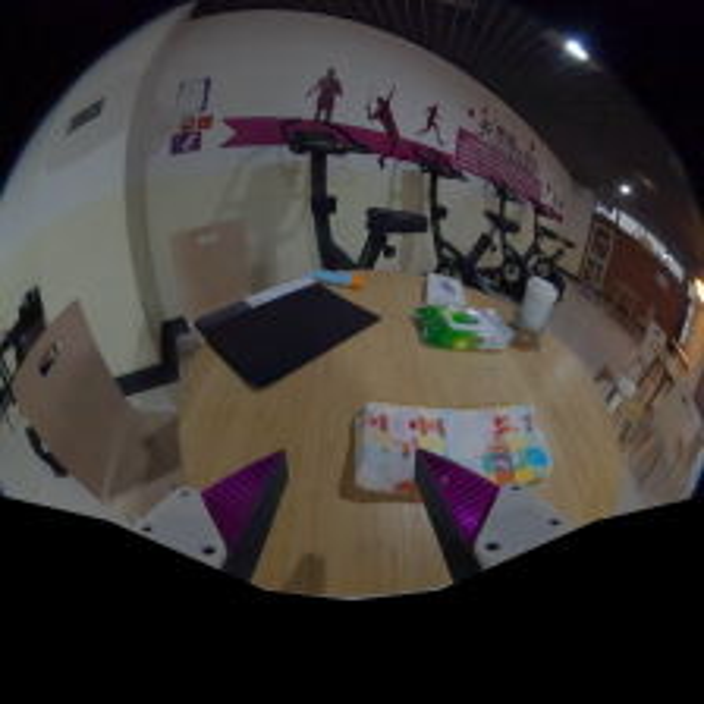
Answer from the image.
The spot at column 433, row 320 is 2.8 cm above the work surface.
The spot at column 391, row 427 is 2.4 cm above the work surface.
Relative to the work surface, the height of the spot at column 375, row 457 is 2.6 cm.
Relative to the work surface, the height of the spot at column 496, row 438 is 1.8 cm.
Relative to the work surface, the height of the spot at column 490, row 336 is 3.2 cm.
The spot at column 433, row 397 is 0.0 cm above the work surface.
